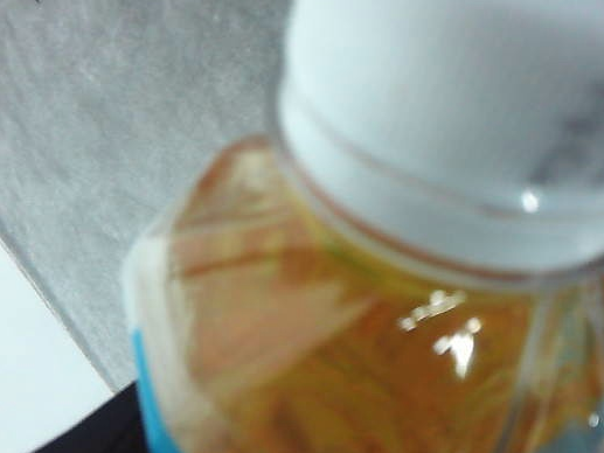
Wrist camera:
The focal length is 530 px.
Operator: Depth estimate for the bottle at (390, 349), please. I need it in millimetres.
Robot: 172
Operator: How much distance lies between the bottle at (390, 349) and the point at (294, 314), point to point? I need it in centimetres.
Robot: 3.7
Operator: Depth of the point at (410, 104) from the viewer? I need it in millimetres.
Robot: 226
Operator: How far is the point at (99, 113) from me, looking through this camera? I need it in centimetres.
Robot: 35.1
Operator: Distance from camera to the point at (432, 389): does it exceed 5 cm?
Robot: Yes.
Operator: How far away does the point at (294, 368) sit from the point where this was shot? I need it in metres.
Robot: 0.109
